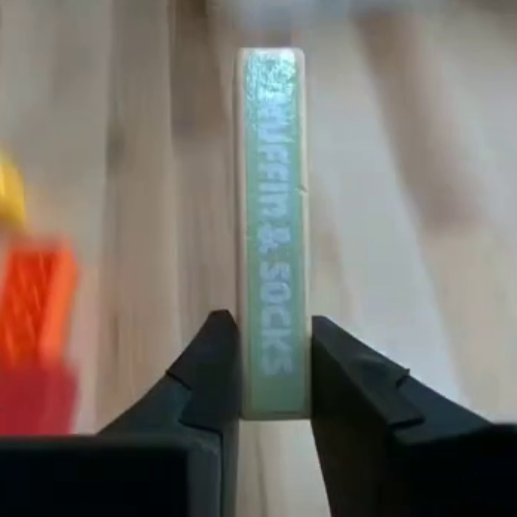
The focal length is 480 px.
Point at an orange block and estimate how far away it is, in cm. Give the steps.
Position in the image: (39, 272)
Endpoints: (22, 364), (46, 243)
Apparent span = √((46 - 22)² + (364 - 243)²) = 123 px
Physical span ≈ 6.4 cm
Depth = focal length · physical span / apparent span = 480 · 6.4 / 123 = 25.0 cm
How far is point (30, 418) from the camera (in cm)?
20.8
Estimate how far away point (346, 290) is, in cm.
25.0
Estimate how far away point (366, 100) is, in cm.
30.7
